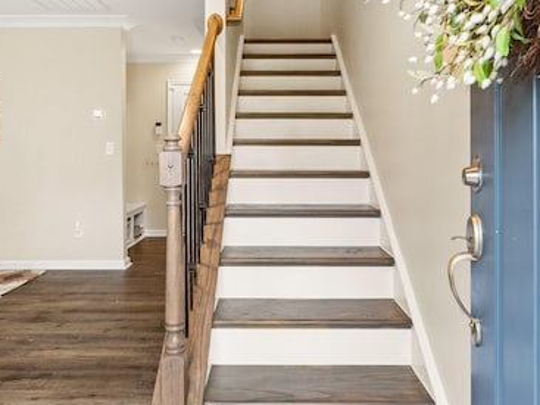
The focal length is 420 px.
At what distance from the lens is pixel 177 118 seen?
5.79 m

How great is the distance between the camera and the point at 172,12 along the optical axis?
390cm

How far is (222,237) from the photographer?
7.35 feet

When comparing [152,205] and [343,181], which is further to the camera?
[152,205]

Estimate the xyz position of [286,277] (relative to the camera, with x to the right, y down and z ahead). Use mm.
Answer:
(72, 352, 2075)

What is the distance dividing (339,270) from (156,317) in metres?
1.58

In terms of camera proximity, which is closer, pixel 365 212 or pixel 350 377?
pixel 350 377

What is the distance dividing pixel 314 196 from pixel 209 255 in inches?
33.0

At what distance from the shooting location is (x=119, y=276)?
13.4 ft

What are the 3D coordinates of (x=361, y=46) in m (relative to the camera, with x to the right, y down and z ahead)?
(0.62, -1.07, 2.80)

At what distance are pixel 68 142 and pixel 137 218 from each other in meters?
1.72

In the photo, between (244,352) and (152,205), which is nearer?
(244,352)

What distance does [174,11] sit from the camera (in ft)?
12.7

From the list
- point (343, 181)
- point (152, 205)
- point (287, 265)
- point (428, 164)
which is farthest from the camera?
point (152, 205)

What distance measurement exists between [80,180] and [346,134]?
9.20 ft

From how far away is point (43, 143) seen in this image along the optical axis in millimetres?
4176

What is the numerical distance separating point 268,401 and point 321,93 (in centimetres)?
241

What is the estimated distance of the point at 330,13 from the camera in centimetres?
438

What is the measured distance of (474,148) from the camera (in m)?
0.96

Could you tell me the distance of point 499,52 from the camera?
1.93 ft

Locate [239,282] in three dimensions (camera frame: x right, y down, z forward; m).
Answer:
(-0.16, 0.37, 2.07)

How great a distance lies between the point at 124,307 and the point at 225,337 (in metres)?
1.74

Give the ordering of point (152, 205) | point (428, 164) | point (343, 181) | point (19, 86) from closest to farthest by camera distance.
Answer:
point (428, 164) → point (343, 181) → point (19, 86) → point (152, 205)
